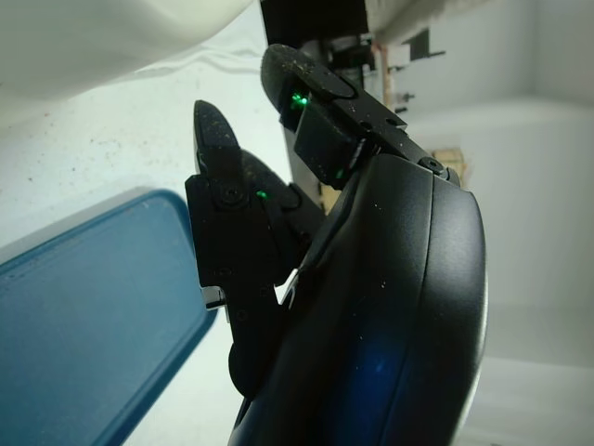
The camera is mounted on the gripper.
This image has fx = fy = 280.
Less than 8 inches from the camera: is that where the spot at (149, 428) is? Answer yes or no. No
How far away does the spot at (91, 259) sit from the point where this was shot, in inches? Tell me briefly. Looks like 8.2 inches.
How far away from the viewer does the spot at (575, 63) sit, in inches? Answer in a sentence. It's 103.6 inches away.
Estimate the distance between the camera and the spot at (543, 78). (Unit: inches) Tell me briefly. Depth: 110.5 inches.
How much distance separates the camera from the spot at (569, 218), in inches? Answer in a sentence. Its depth is about 116.4 inches.
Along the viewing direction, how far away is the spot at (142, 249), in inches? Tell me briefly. Somewhere near 9.8 inches.
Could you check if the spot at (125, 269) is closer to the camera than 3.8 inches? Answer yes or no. No
